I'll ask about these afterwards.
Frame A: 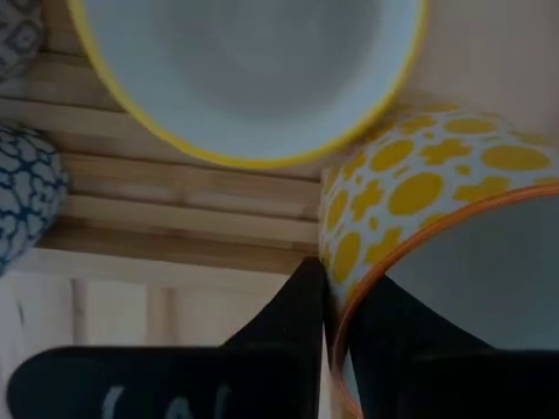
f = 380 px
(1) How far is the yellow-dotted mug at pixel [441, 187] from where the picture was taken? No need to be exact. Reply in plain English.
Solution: 8 centimetres from the camera.
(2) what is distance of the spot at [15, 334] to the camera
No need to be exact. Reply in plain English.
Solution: Somewhere near 30 centimetres.
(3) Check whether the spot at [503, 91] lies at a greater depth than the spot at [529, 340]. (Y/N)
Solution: Y
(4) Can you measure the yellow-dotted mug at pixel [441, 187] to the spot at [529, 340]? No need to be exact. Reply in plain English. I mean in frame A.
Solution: Roughly 8 centimetres in a straight line.
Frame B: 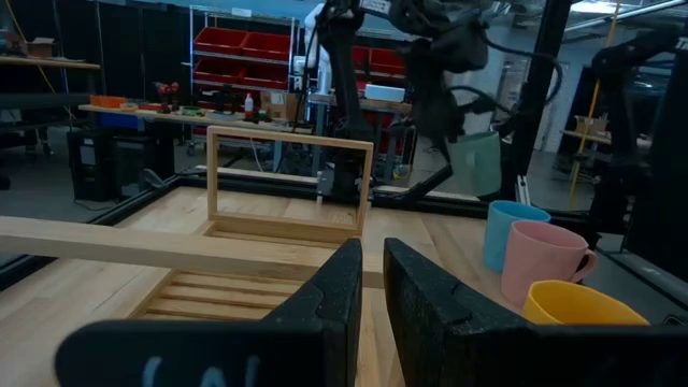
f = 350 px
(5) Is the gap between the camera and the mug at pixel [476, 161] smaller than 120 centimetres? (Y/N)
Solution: Y
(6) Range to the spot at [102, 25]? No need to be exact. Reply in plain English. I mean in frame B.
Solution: Around 358 centimetres.
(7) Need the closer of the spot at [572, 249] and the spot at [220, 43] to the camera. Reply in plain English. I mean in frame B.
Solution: the spot at [572, 249]
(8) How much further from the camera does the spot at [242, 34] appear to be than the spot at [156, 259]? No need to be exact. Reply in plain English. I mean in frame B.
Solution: 343 centimetres more distance.
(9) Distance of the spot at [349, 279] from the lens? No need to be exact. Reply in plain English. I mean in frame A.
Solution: It's 9 centimetres away.
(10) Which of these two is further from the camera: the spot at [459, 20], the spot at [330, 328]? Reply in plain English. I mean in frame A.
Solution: That's the spot at [459, 20].
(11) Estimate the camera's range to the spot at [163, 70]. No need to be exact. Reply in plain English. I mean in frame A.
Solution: It's about 10 centimetres away.
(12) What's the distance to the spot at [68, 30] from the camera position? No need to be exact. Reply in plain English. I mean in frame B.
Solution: It's 362 centimetres away.
